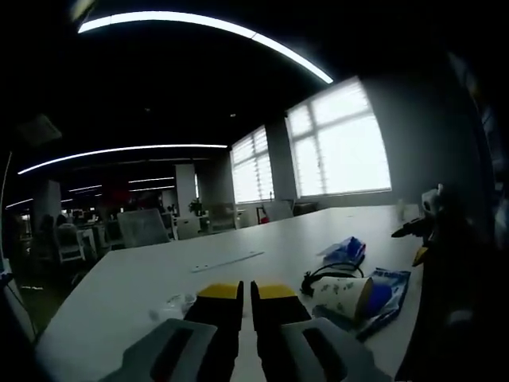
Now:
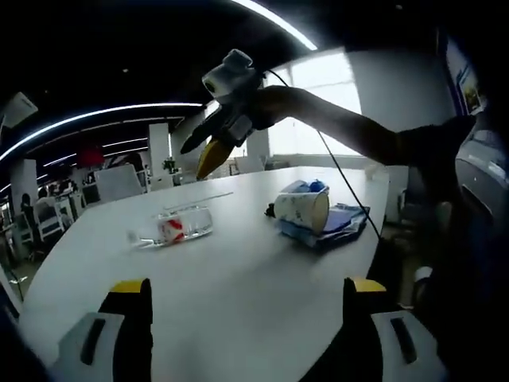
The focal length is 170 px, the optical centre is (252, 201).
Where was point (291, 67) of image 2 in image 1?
[311, 103]
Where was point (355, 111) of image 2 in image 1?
[377, 145]
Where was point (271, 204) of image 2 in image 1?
[307, 278]
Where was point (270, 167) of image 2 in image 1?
[298, 211]
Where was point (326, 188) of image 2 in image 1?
[362, 246]
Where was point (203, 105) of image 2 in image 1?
[228, 146]
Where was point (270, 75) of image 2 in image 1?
[292, 113]
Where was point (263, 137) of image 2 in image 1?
[290, 178]
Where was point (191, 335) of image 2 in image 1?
out of view
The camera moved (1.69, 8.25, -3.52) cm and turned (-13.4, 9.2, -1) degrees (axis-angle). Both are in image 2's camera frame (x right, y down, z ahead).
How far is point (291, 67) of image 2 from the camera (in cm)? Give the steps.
In image 1: (311, 103)
Lens distortion: too large to triangulate
Estimated depth ~ 231.5 cm
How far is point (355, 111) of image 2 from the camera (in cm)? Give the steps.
In image 1: (377, 145)
Lens distortion: too large to triangulate
Estimated depth ~ 182.8 cm
